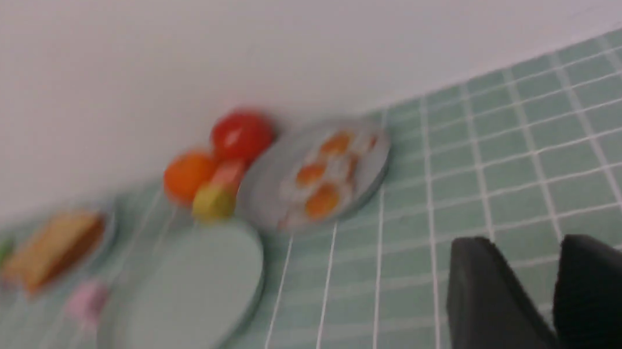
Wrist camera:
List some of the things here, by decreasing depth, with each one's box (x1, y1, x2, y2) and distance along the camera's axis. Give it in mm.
orange fruit: [163, 150, 219, 207]; 631 mm
red tomato: [211, 110, 274, 166]; 630 mm
pink object: [209, 161, 246, 197]; 619 mm
orange fruit: [319, 131, 353, 156]; 599 mm
gray plate: [236, 119, 391, 232]; 594 mm
yellow fruit: [192, 184, 235, 223]; 589 mm
orange fruit: [296, 162, 327, 187]; 578 mm
pink object: [66, 280, 108, 332]; 550 mm
white plate: [97, 219, 263, 349]; 539 mm
orange fruit: [305, 183, 341, 221]; 534 mm
fried egg: [304, 183, 353, 222]; 531 mm

